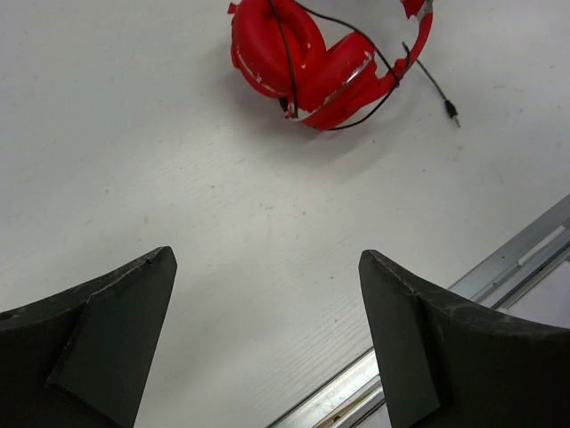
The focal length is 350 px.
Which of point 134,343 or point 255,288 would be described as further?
point 255,288

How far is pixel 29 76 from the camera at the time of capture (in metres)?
0.336

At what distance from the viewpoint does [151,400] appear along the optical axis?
0.278 m

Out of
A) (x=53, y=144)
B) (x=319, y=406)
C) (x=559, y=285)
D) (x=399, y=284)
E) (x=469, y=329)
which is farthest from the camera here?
(x=559, y=285)

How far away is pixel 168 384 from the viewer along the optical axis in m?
0.282

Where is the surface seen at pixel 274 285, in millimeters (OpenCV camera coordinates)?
(-3, 61, 314)

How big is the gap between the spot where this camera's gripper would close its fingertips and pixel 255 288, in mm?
169

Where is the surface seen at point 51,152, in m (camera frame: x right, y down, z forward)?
(-0.210, -0.060, 0.319)

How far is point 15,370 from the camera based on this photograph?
6.2 cm

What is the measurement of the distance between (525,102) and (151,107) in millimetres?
419

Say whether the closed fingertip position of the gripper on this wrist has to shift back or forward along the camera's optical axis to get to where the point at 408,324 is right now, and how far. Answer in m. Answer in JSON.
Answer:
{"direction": "back", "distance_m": 0.055}

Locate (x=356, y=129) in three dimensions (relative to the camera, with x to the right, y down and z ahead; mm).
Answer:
(82, -92, 366)

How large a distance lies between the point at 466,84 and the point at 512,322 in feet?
1.339

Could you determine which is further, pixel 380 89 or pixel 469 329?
pixel 380 89

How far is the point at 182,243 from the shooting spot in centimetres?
31.3

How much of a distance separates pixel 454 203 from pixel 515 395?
33.6 centimetres

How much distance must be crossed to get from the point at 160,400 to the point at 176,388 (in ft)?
0.049

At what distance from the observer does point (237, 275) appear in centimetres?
31.2

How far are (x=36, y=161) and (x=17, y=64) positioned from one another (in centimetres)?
10.6

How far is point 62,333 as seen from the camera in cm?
7.5

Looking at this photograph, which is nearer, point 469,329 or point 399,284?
point 469,329

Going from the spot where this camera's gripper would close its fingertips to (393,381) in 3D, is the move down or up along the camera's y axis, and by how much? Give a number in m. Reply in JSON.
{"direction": "down", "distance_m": 0.034}

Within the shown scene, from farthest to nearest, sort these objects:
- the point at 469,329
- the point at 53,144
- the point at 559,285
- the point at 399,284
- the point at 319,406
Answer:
the point at 559,285, the point at 53,144, the point at 319,406, the point at 399,284, the point at 469,329

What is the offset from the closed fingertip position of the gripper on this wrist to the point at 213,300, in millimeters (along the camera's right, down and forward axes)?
(-51, 55, 154)

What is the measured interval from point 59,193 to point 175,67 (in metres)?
0.167

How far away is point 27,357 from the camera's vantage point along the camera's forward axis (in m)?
0.065

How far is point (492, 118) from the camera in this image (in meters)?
0.393
